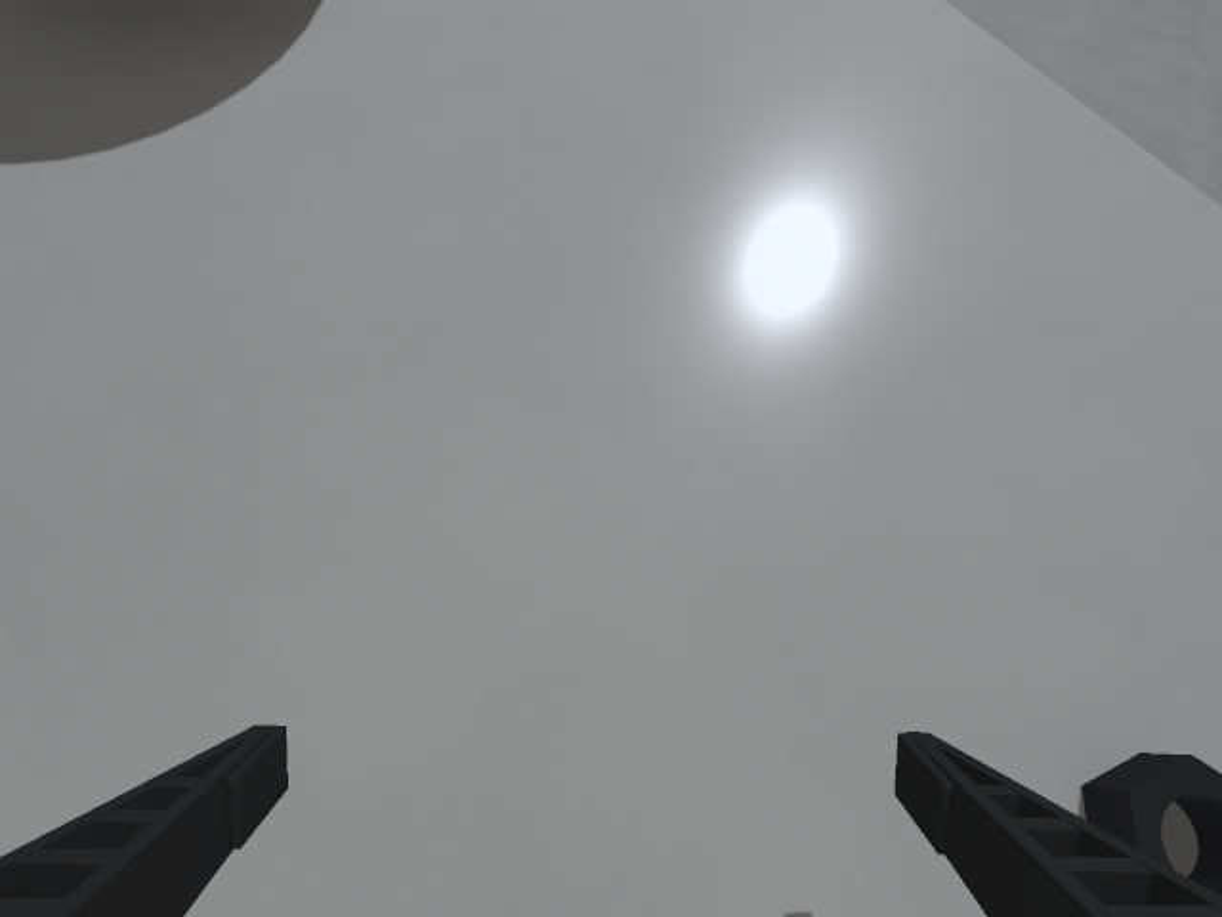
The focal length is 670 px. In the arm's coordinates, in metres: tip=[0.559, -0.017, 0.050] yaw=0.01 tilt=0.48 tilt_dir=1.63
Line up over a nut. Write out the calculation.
Nut: pixel (1144, 799)
Spot straight below the gripper: (598, 752)
Error right in the image ≈ 0.100 m
Error up in the image ≈ -0.006 m
Image right, in the arm's axes = (cos(yaw), sin(yaw)) = (cos(0.01), sin(0.01)) = (1.000, 0.010)
Image up, in the arm's axes = (-sin(yaw), cos(yaw)) = (-0.010, 1.000)
Move = error right × image right + error up × image up = 0.100 × (1.000, 0.010) + (-0.006) × (-0.010, 1.000) = (0.100, -0.005) m
Goal = tip + move = (0.559, -0.017) + (0.100, -0.005) = (0.659, -0.022) m
Distance to move = √(0.100² + (-0.005)²) = 0.100 m
Lined up to begin with (within 0.02 m)? 0.100 ≥ 0.02, so no
